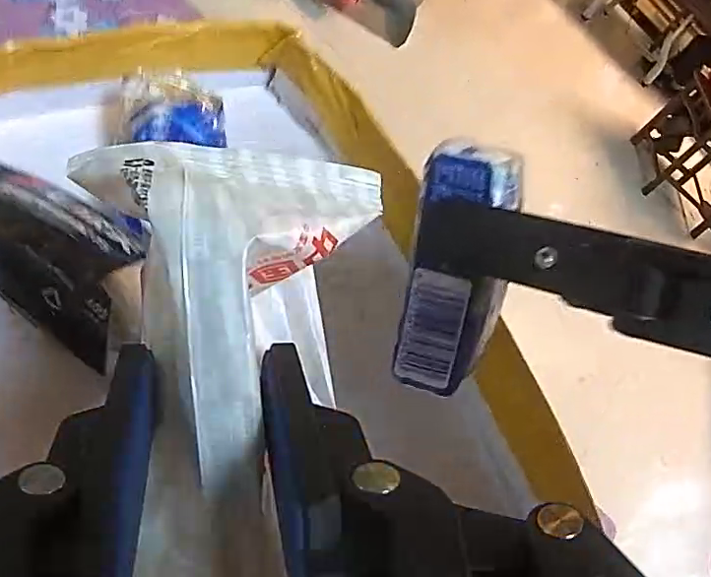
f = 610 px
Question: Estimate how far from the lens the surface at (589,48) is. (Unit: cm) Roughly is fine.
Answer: approx. 304 centimetres

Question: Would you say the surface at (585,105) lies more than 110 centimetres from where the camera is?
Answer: yes

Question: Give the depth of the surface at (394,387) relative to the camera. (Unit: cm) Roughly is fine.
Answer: approx. 28 centimetres

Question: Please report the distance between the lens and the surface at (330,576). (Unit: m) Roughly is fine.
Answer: approx. 0.07 metres

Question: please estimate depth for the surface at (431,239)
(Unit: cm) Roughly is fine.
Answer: approx. 17 centimetres

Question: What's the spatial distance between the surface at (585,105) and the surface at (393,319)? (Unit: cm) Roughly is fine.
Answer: approx. 263 centimetres

